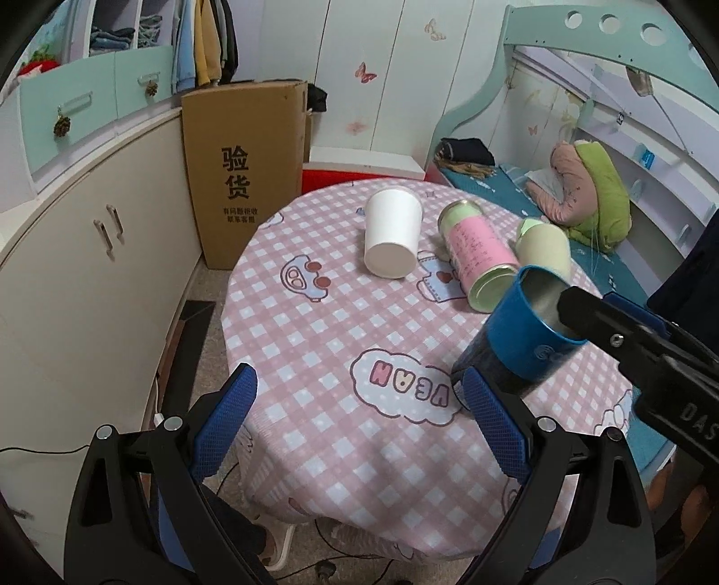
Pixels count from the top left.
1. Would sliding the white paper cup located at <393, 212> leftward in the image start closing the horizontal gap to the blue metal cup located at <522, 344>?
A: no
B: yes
A
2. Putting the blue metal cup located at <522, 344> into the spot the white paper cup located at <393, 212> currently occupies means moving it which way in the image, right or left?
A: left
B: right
A
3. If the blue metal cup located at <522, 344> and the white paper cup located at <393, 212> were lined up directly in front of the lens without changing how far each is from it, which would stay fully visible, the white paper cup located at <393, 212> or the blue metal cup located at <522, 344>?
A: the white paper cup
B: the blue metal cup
B
